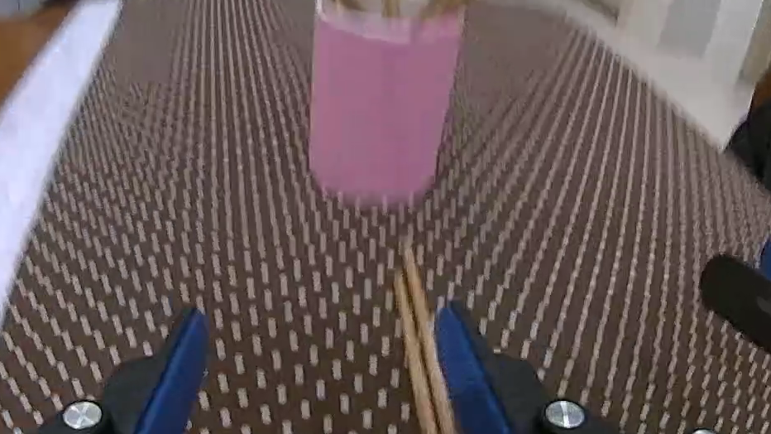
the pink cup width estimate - 0.075 metres
